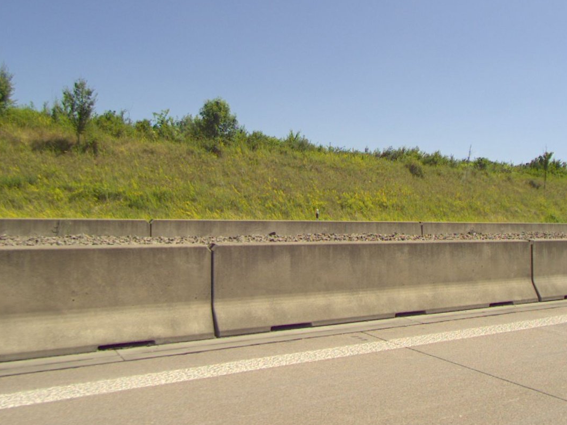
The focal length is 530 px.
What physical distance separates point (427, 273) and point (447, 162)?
49.3 m

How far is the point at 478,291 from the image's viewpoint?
8.37 metres

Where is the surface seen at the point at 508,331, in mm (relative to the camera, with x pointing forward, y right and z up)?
(6659, 2828, -1441)

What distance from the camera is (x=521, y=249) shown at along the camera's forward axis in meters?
9.11

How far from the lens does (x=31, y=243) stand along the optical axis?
614cm

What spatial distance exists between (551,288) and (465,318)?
3.06 metres

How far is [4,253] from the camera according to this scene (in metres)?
4.97

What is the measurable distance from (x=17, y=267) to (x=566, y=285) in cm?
903

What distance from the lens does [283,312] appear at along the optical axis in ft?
21.2

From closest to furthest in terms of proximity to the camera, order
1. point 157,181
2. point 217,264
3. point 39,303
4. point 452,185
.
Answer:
point 39,303 → point 217,264 → point 157,181 → point 452,185

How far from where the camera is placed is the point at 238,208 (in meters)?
31.5

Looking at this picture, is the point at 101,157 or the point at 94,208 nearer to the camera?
the point at 94,208

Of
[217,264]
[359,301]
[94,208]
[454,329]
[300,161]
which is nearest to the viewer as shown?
[217,264]

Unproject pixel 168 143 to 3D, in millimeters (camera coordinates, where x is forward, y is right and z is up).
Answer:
(35236, -7724, 4443)

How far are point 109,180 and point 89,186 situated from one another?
1309 millimetres

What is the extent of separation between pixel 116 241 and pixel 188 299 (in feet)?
5.18

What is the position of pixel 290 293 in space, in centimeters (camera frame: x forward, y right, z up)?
(666, 9, -98)

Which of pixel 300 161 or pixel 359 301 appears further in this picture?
pixel 300 161

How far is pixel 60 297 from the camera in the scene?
5.25m

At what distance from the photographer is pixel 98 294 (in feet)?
17.8

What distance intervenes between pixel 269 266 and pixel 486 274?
4.11 metres

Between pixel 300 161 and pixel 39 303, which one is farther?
pixel 300 161

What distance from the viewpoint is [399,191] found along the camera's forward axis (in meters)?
41.7
